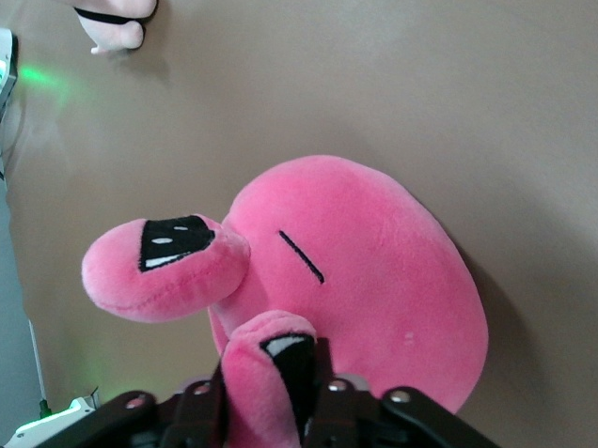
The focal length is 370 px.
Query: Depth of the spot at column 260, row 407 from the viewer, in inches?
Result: I'd say 4.6 in.
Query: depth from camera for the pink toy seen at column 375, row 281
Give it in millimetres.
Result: Its depth is about 182 mm.
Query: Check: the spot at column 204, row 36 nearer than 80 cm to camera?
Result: Yes
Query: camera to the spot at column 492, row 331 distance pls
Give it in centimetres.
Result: Roughly 23.3 cm from the viewpoint.
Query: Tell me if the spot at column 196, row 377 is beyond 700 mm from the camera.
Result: No
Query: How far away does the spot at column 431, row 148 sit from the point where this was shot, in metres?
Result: 0.268 m or so.
